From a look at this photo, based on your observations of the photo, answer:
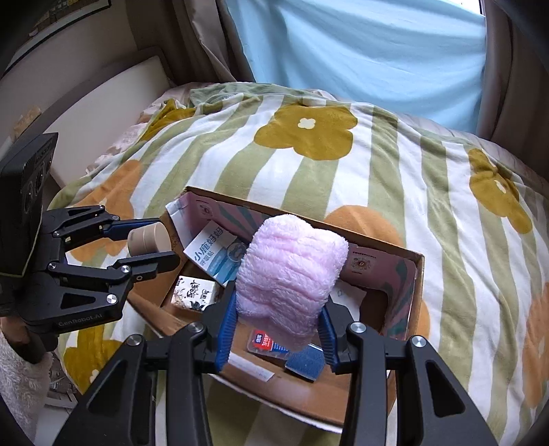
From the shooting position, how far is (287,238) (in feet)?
0.367

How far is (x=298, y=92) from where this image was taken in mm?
575

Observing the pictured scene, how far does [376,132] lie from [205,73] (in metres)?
0.820

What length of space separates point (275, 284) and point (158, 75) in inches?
41.21

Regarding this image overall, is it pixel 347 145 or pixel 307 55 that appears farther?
pixel 307 55

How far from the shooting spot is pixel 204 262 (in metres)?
0.277

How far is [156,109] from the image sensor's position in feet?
1.937

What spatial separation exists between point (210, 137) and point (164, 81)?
24.19 inches

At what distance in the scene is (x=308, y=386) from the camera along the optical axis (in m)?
0.163

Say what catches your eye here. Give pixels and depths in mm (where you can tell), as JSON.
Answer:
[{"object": "red-blue pack", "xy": [271, 343]}, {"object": "light blue curtain", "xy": [371, 45]}, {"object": "small gold jar", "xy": [149, 238], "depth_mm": 145}, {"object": "blue-white carton", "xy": [211, 252], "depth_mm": 283}, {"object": "open cardboard box", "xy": [417, 274], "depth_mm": 164}, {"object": "blue block", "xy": [305, 362], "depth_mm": 185}]

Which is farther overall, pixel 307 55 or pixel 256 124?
pixel 307 55

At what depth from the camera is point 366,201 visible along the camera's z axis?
326 mm

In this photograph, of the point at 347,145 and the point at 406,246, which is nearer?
the point at 406,246

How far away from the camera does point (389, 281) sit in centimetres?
22.0

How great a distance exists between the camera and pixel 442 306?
8.22 inches

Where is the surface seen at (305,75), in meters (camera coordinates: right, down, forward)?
(0.141, -0.715, 0.745)

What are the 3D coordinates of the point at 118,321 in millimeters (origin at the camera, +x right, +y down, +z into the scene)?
(-278, 155, 277)

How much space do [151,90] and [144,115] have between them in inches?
7.07
